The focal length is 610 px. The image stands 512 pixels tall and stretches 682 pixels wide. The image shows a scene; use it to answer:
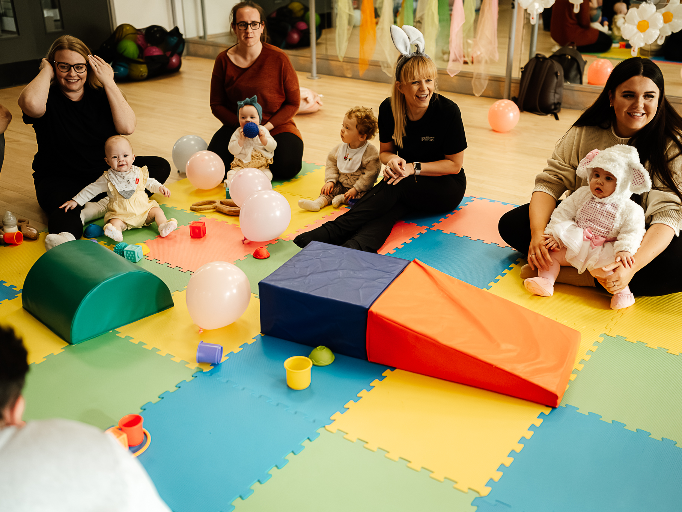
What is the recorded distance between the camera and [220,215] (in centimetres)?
369

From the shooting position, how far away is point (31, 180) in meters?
4.18

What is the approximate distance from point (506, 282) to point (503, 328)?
0.69 meters

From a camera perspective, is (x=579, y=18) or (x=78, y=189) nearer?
(x=78, y=189)

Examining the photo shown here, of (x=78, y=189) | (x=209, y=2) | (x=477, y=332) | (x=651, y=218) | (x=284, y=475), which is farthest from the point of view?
(x=209, y=2)

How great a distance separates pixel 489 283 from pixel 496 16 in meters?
3.77

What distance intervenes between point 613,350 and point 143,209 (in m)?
2.51

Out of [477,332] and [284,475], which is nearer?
[284,475]

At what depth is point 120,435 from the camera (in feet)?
6.07

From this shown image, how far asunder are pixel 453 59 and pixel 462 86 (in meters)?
0.42

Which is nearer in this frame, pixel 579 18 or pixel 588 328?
pixel 588 328

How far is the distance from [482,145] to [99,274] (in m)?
3.34

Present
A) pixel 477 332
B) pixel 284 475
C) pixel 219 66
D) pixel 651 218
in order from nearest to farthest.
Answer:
pixel 284 475 < pixel 477 332 < pixel 651 218 < pixel 219 66

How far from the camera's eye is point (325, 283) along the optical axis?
7.79 feet

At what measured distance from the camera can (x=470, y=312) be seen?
2.27 m

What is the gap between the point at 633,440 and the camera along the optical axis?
6.33 feet

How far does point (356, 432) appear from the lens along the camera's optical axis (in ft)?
6.49

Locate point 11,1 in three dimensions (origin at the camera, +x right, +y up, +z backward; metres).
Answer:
(-3.52, 2.71, -6.51)

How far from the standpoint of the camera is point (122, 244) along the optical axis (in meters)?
3.11

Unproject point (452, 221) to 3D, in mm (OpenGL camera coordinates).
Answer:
(645, 198, -3521)

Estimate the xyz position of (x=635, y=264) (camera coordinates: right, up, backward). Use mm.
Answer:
(1234, -35, -2533)

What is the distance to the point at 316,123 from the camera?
547 cm

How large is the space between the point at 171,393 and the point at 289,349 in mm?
480
